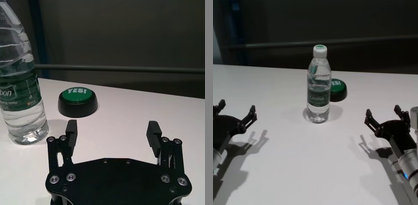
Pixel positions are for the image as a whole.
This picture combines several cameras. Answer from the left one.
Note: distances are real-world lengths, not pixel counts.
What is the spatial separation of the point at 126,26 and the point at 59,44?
37.0cm

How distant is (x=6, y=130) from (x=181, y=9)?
824mm

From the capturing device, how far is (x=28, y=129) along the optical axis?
0.27 m

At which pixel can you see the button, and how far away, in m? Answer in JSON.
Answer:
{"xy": [77, 101], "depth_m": 0.354}

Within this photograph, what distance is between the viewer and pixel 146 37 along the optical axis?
824 millimetres

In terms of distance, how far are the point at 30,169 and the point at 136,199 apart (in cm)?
20.0

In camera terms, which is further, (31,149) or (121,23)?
(121,23)

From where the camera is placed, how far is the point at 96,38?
87.2cm

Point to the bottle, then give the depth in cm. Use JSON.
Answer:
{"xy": [13, 77], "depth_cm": 22.2}

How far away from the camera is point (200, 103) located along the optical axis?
1.351 ft

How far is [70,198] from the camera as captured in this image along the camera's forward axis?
0.309 ft

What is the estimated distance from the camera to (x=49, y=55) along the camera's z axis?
3.166ft

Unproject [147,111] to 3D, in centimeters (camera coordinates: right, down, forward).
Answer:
(10.1, 2.1, 38.3)

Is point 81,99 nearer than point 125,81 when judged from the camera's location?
Yes

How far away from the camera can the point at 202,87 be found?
0.87 metres

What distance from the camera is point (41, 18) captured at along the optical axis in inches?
34.60

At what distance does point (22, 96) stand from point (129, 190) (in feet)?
0.66

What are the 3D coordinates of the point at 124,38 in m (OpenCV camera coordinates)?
(0.110, -0.322, 0.844)

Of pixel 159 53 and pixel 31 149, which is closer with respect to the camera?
pixel 31 149
